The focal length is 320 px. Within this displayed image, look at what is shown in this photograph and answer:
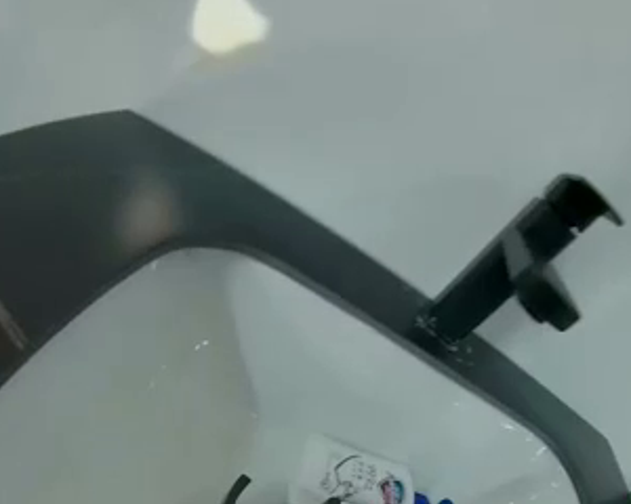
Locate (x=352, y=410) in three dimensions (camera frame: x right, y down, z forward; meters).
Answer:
(0.029, 0.140, 0.258)

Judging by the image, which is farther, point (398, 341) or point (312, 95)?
point (312, 95)

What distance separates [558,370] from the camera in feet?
1.026

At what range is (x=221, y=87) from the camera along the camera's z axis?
1.058 ft

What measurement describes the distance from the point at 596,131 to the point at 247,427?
0.416 m

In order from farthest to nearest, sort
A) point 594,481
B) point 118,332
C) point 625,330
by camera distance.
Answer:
point 625,330 > point 594,481 > point 118,332

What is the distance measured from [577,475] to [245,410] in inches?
14.45

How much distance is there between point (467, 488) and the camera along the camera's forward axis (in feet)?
0.800

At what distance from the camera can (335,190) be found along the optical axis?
32.8cm

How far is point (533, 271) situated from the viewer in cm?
13.5

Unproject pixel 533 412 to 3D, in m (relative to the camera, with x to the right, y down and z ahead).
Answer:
(0.238, 0.166, 0.263)

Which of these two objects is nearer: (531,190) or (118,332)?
(118,332)

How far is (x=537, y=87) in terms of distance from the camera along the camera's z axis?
242 millimetres

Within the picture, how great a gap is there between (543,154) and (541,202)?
0.257ft

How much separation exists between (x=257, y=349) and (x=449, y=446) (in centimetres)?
20.6

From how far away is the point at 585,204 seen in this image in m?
0.183

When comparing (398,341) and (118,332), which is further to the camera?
(398,341)

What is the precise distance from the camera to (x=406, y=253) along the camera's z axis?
32.7 centimetres

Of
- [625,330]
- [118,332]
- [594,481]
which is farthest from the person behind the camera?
[625,330]

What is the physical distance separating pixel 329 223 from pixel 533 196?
0.204 m

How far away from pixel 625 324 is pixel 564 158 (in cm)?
22.3

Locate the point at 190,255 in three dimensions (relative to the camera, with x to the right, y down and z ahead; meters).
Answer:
(-0.087, 0.000, 0.230)

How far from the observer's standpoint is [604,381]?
0.294m
